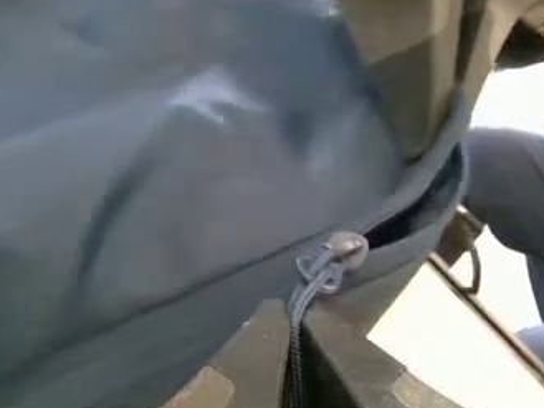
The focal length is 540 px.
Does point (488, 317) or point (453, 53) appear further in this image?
point (488, 317)

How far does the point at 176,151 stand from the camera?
0.199 m

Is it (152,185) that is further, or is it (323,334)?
(152,185)

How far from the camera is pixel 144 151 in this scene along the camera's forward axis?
19.9 centimetres

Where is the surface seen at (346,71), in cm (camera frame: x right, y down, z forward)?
(2.8, -5.0, 20.7)

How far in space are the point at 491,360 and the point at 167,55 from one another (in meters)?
0.260

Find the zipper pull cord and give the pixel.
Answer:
(318, 288)

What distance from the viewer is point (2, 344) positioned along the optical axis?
6.49 inches

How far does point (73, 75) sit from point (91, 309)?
12.3 centimetres

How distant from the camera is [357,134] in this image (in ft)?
0.628

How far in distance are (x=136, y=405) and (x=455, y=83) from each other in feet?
0.496

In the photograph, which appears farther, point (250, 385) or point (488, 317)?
point (488, 317)

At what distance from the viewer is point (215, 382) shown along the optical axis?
6.7 centimetres

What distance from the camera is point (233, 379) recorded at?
6.8cm

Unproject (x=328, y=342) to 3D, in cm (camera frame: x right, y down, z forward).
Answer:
(0.8, 2.1, 8.1)

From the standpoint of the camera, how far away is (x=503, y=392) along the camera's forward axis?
31.3cm

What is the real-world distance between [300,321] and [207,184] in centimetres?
10.7

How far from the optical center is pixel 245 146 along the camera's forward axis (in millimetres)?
200
